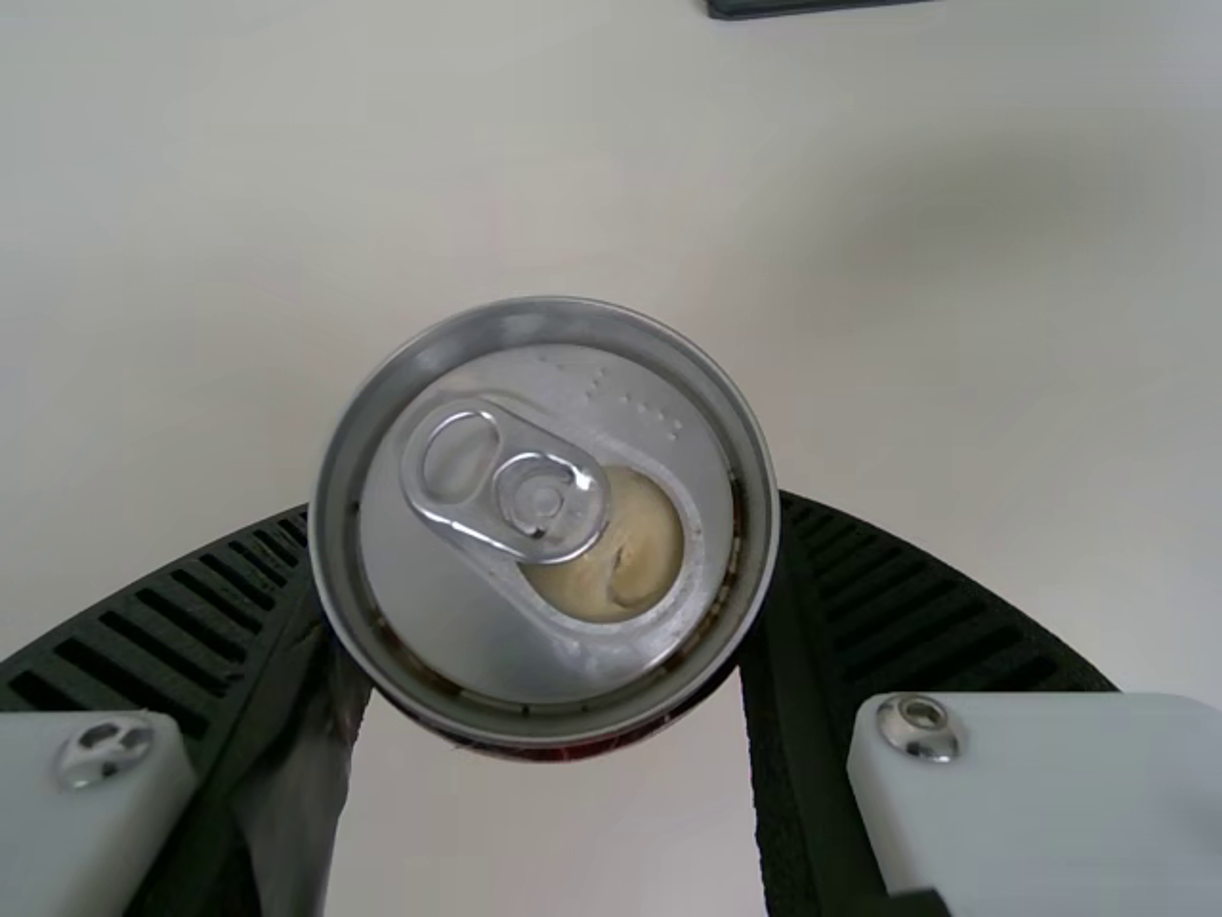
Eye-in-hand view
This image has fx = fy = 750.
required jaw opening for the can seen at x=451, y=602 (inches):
2.4
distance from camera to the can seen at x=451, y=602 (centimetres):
9.9
